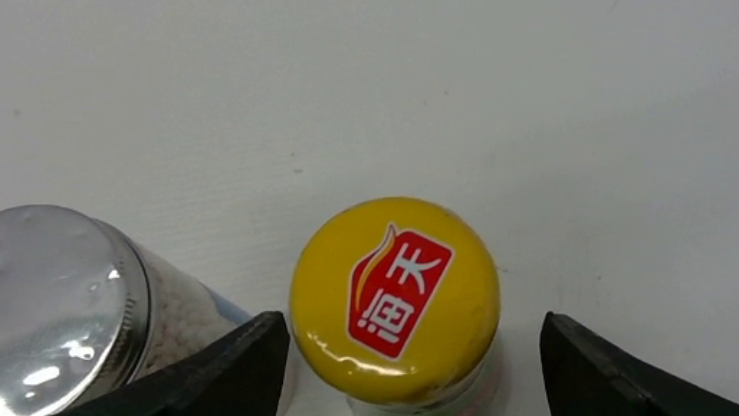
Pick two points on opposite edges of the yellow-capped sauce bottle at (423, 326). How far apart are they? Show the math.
Real size ~ 3.1 cm
Endpoints: (295, 337), (497, 321)
Size in the image = sqrt((497 - 295)**2 + (337 - 321)**2) = 203 px
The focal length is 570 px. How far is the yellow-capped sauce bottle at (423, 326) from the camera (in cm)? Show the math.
Distance = focal length * real size / size in the image = 570 * 3.1 / 203 = 8.7 cm
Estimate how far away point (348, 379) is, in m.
0.08
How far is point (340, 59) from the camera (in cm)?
32.8
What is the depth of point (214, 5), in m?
0.35
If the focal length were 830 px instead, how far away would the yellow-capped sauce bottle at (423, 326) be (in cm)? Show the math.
Distance = focal length * real size / size in the image = 830 * 3.1 / 203 = 12.7 cm
